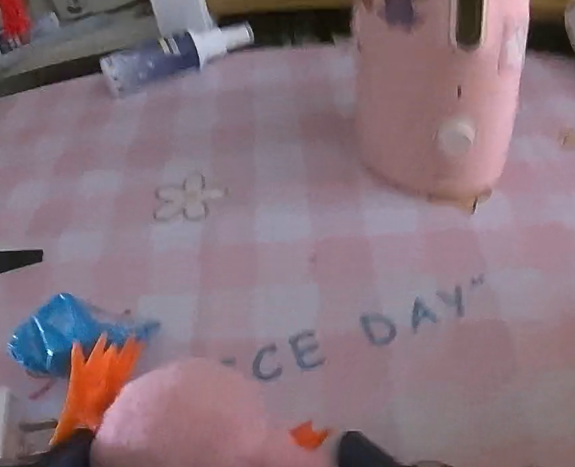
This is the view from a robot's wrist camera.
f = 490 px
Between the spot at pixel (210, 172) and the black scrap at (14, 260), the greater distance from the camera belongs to the spot at pixel (210, 172).
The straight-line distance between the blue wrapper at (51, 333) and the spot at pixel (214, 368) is 7.8 centimeters.
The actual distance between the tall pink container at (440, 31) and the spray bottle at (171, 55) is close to 23.0 centimeters.
